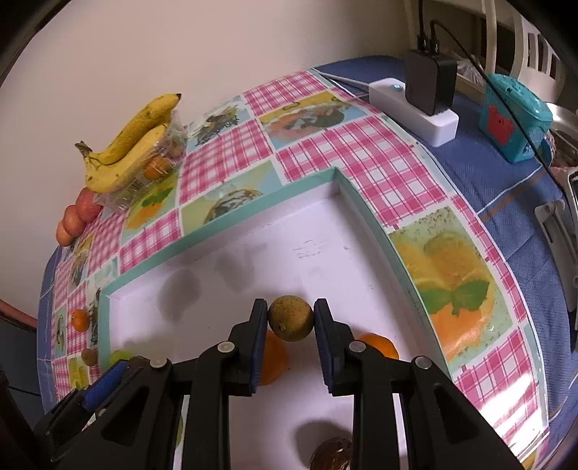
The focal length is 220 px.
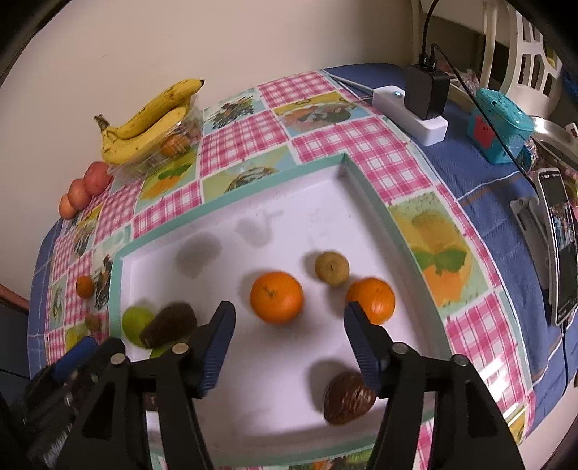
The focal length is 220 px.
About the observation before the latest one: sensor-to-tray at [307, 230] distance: 175 millimetres
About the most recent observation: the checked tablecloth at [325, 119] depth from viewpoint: 254 millimetres
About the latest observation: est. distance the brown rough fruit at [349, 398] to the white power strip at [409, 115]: 300 millimetres
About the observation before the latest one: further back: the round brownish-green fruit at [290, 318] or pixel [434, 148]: pixel [434, 148]
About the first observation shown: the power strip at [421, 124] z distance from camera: 172 millimetres
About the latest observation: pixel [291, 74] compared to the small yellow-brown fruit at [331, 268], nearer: the small yellow-brown fruit at [331, 268]
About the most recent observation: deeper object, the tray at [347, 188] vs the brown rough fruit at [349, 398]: the tray
